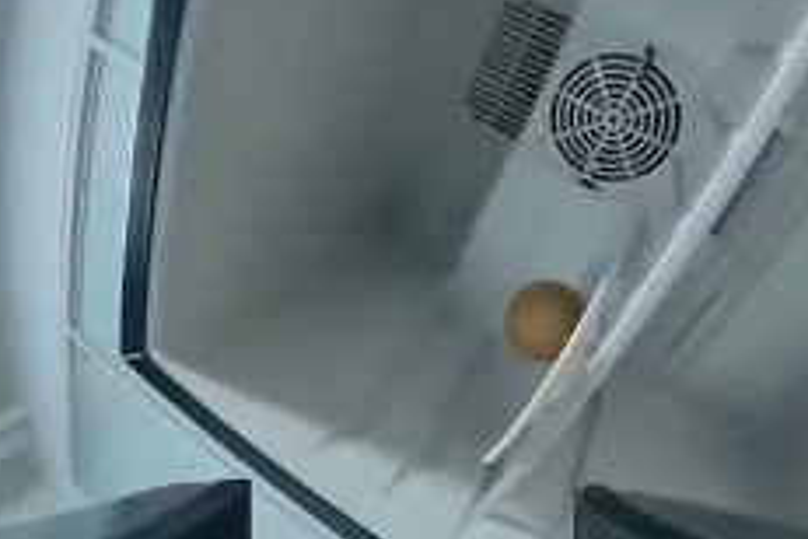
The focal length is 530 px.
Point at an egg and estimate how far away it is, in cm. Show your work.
Position in the image: (543, 316)
Opposite edges: (515, 356), (564, 283)
Size in pixels = sqrt((564 - 515)^2 + (356 - 283)^2) = 88 px
True size ≈ 4.6 cm
Distance = focal length * true size / size in pixels = 530 * 4.6 / 88 = 27.7 cm
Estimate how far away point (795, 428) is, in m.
0.315
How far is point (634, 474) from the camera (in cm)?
30.0
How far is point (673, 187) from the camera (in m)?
0.302
